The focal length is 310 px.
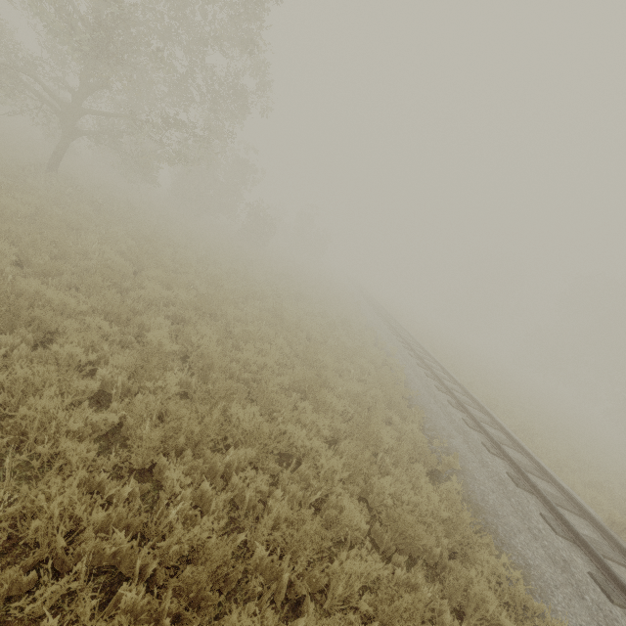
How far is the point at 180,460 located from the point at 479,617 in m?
4.41

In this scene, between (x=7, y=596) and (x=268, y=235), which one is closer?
(x=7, y=596)

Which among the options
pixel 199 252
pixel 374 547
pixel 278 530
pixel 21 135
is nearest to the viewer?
pixel 278 530

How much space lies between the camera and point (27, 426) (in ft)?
10.9

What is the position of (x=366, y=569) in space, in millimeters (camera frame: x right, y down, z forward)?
(631, 3039, 3705)

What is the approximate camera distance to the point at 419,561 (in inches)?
171

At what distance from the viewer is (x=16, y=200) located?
8.66 metres

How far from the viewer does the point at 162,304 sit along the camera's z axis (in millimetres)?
8141

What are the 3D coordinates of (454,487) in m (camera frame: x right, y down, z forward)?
(2.76, 3.41, 6.11)

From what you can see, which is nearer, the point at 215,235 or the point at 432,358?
the point at 432,358

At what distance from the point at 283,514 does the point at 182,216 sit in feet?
75.0

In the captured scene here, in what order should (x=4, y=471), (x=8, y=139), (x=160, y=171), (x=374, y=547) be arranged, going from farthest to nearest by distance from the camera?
(x=160, y=171), (x=8, y=139), (x=374, y=547), (x=4, y=471)

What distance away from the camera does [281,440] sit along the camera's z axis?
5.45m

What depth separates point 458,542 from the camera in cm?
514

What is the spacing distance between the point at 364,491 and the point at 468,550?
1.78 metres

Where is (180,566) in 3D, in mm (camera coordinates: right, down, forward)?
(-1182, 2263, 2791)

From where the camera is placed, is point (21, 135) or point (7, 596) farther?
point (21, 135)

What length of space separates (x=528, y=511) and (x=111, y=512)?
7864 millimetres
